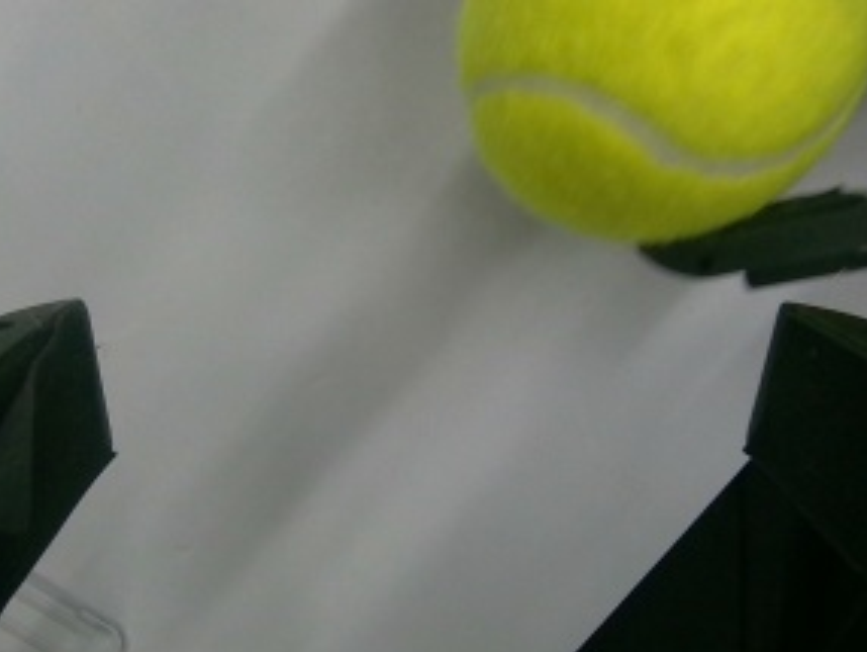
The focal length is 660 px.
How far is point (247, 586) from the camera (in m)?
0.191
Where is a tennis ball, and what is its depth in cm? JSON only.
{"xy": [662, 107], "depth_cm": 9.2}
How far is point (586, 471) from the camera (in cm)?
19.4
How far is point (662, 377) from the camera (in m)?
0.190
